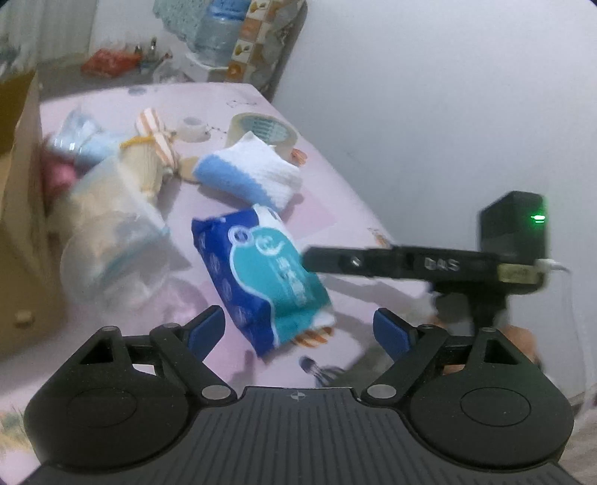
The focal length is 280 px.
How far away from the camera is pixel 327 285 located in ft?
0.976

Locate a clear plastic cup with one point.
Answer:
(101, 257)

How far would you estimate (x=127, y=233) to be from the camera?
0.190 m

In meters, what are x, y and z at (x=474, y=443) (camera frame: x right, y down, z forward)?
(0.035, 0.040, 0.037)

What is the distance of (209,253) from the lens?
0.218 metres

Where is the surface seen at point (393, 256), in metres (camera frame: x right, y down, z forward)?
(0.055, 0.006, 0.158)

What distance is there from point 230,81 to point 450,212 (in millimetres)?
949

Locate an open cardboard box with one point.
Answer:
(19, 187)

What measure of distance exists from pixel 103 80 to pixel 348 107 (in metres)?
1.680

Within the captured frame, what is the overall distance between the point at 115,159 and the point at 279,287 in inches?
8.17

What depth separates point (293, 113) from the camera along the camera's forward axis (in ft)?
3.468

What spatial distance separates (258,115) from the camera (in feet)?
1.295

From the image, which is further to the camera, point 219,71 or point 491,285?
point 219,71

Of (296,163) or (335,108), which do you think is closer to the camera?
(296,163)

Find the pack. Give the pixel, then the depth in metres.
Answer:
(261,272), 0.206 metres

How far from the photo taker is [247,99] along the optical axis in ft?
1.768

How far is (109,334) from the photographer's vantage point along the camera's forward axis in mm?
79

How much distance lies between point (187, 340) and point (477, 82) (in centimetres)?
84.9

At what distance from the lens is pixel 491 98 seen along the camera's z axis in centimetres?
54.3

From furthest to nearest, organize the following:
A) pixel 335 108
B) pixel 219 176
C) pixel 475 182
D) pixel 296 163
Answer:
1. pixel 335 108
2. pixel 475 182
3. pixel 296 163
4. pixel 219 176
